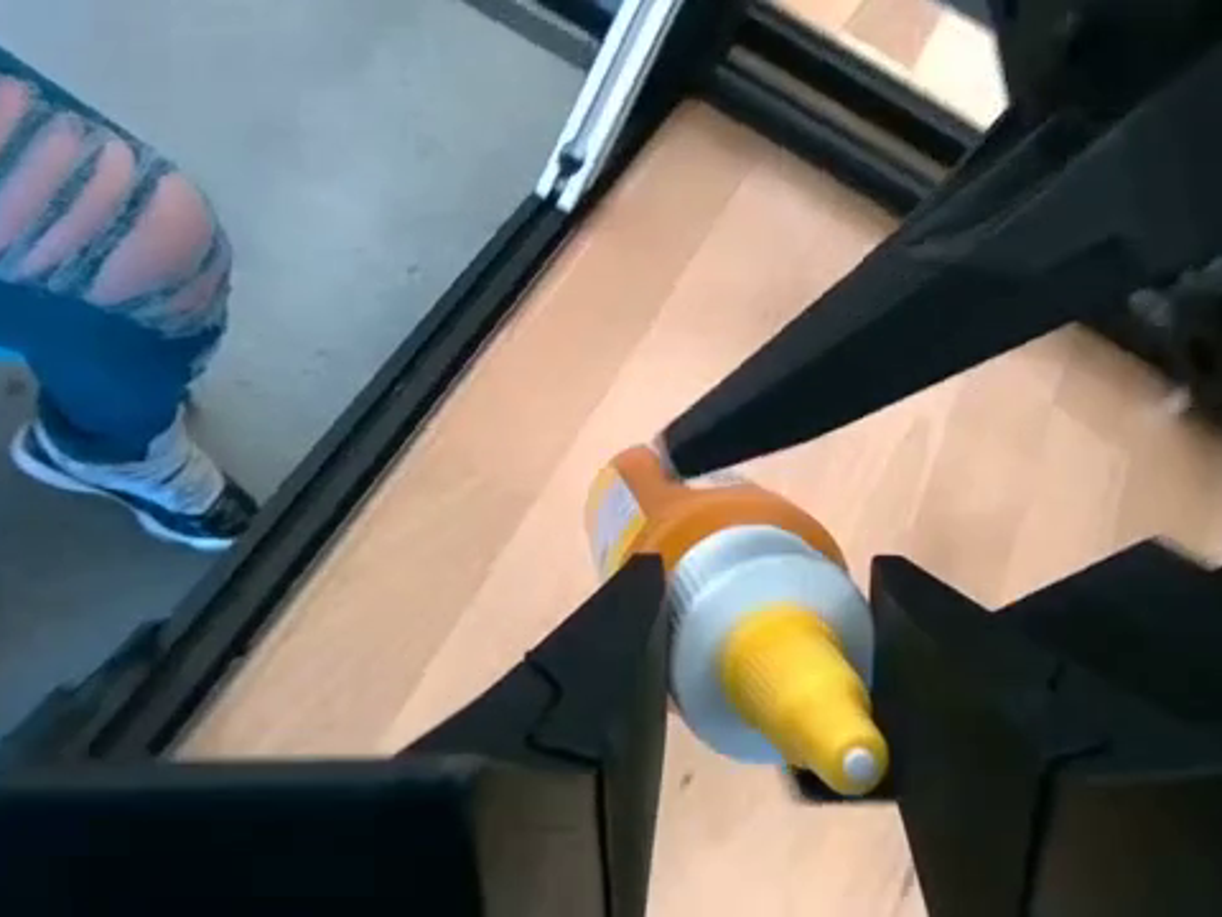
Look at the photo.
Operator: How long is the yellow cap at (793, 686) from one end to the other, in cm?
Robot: 2.2 centimetres.
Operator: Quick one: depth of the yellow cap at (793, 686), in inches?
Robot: 3.6 inches.
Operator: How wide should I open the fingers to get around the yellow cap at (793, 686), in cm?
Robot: 1.3 centimetres.
